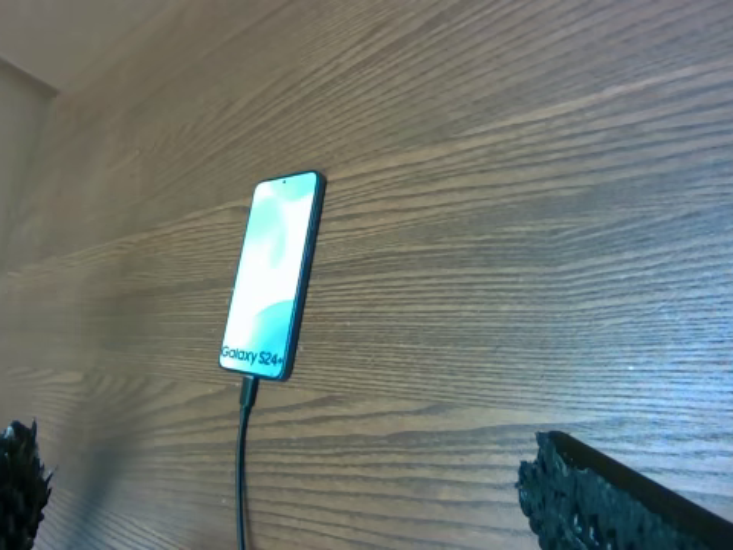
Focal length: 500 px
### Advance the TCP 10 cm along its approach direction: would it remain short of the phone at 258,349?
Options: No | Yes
Yes

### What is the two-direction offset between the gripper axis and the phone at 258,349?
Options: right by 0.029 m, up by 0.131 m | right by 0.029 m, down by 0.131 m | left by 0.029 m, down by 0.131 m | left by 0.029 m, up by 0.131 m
left by 0.029 m, down by 0.131 m

